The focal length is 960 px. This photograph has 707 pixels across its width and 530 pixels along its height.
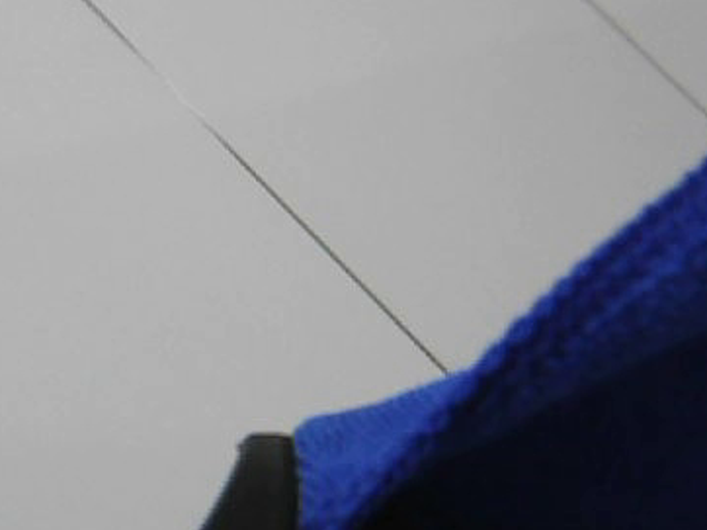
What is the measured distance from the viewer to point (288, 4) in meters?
0.920

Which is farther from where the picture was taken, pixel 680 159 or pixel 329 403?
pixel 680 159

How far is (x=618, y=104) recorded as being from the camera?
3.229ft

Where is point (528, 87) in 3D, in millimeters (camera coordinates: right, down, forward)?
(173, -176, 966)

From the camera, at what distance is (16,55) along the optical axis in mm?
826

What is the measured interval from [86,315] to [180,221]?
0.383 ft

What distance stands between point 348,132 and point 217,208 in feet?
0.491

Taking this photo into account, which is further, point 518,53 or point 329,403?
point 518,53

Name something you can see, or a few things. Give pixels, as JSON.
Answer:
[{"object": "towel", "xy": [651, 470]}]

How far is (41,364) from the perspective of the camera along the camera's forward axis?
76.7 centimetres

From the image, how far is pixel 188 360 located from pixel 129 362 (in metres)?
0.049

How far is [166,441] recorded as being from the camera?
0.787 m

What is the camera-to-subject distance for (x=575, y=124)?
96.7 cm

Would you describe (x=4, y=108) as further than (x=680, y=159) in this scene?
No

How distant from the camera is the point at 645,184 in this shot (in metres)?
0.966

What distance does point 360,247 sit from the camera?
88.6 centimetres

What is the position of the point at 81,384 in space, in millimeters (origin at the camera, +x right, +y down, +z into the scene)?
(-221, 97, 774)

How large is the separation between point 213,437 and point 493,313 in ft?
0.923
